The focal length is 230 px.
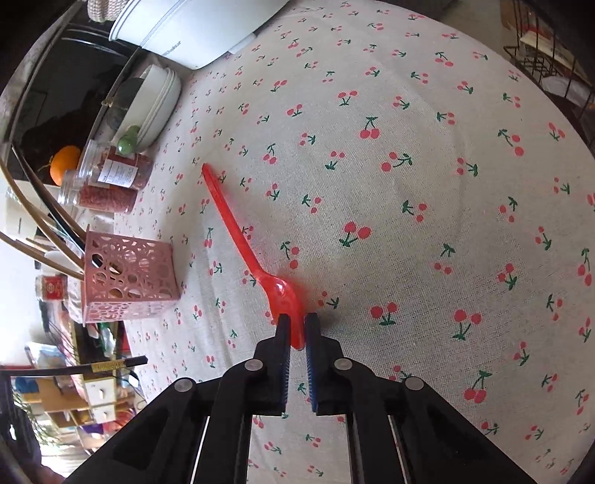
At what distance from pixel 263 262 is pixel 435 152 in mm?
123

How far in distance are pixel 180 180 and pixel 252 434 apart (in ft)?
0.86

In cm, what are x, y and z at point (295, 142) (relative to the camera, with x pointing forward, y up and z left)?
(14.3, 8.2, 0.3)

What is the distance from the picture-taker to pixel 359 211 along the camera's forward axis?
0.384 ft

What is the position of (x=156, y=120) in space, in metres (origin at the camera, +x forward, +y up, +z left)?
(0.242, 0.210, 0.212)

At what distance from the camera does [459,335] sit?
0.278 ft

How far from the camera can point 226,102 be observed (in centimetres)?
19.3

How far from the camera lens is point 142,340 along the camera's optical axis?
0.27 m

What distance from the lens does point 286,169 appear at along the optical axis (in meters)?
0.14

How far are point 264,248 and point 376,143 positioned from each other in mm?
96

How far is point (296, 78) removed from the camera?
0.481ft

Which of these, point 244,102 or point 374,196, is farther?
point 244,102

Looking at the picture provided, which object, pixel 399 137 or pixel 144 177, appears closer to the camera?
pixel 399 137

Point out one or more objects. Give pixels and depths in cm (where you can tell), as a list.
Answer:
- wooden chopsticks (41,256)
- cherry-print tablecloth (409,186): 10.3 cm
- pink utensil holder (126,279): 16.3 cm
- red spoon (253,257): 15.0 cm

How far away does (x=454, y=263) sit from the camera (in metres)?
0.09

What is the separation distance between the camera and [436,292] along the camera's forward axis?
0.09 metres

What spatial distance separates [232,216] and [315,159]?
0.07 m

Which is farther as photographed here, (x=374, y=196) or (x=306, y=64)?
(x=306, y=64)
